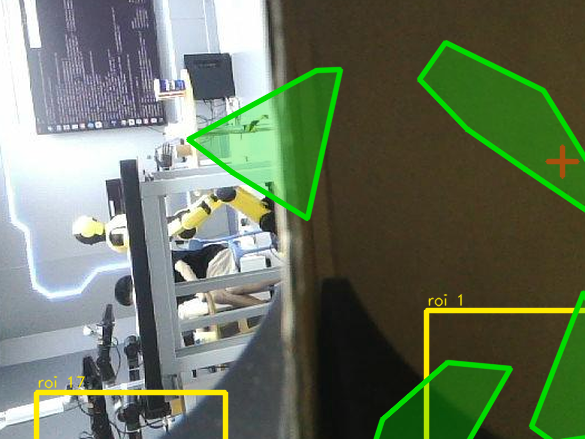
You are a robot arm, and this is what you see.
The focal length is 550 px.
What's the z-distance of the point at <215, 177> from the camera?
about 176 cm
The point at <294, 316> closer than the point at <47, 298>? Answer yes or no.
yes
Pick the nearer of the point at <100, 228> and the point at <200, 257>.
the point at <100, 228>
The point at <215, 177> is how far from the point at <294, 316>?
about 169 cm
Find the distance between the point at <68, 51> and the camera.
about 458 cm
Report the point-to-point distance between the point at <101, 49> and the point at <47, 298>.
about 211 cm
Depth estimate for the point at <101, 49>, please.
about 462 cm
